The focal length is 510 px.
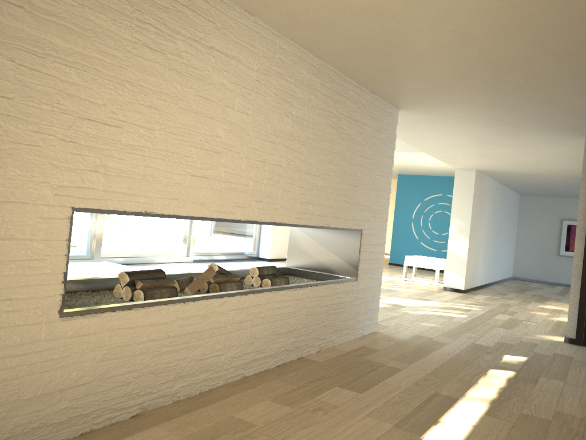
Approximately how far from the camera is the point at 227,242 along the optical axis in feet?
30.6

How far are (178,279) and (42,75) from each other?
177 centimetres

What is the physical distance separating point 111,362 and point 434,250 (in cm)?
1040

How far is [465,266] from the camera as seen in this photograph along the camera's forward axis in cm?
795

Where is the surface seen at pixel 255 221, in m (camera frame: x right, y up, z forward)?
(-0.21, -0.04, 2.84)

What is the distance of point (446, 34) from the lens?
2647mm

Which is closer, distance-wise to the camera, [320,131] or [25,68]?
[25,68]

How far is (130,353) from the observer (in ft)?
7.05

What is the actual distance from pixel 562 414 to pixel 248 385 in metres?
1.73

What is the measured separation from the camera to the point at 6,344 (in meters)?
1.70

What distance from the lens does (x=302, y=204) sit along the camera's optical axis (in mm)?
3224

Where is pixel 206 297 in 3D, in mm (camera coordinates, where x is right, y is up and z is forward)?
(-433, -422, 2548)

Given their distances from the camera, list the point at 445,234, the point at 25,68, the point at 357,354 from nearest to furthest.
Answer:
1. the point at 25,68
2. the point at 357,354
3. the point at 445,234

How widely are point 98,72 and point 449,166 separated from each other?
879 centimetres

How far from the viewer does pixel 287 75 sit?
9.76 ft

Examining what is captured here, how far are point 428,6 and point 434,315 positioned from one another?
13.1 feet

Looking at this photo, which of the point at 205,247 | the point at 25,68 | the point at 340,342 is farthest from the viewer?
the point at 205,247

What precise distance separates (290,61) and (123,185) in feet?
4.57

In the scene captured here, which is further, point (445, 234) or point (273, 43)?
point (445, 234)

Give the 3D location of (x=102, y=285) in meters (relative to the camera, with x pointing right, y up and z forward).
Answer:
(-1.04, -0.39, 2.77)

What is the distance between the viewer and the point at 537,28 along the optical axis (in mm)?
2461

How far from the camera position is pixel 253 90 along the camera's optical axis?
271 centimetres
